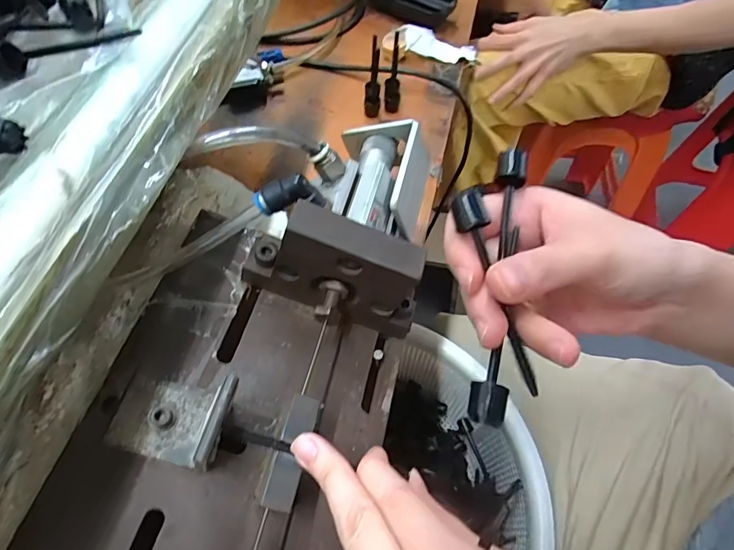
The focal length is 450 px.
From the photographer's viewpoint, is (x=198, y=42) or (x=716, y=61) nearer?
(x=198, y=42)

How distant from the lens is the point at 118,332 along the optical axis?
247 mm

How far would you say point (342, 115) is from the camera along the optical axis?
1.396ft

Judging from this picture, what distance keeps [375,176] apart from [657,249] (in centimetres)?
14.2

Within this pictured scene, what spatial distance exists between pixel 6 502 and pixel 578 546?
0.40 meters

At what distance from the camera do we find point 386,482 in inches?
6.99

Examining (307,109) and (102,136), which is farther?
(307,109)

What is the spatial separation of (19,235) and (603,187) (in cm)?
144.2

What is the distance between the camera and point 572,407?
425mm

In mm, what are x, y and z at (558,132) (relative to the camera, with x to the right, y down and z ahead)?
(350, -261, 829)

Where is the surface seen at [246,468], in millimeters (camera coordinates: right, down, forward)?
(-60, 95, 220)

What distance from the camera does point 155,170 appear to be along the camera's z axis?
19.8 centimetres

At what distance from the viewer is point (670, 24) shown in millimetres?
598

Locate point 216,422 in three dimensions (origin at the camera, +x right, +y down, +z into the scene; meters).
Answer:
(-0.061, 0.060, 0.181)

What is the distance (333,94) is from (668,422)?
0.42 meters

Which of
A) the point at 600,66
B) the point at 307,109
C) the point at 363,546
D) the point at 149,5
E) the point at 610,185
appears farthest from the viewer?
the point at 610,185

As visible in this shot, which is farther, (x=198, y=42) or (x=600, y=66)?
(x=600, y=66)

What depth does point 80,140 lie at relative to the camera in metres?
0.18

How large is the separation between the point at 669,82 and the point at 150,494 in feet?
2.88

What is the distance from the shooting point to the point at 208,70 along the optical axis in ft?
0.77

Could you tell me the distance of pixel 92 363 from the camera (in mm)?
235

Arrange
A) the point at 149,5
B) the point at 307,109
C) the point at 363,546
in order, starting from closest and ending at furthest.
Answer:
the point at 363,546 → the point at 149,5 → the point at 307,109

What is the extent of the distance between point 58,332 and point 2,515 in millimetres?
105
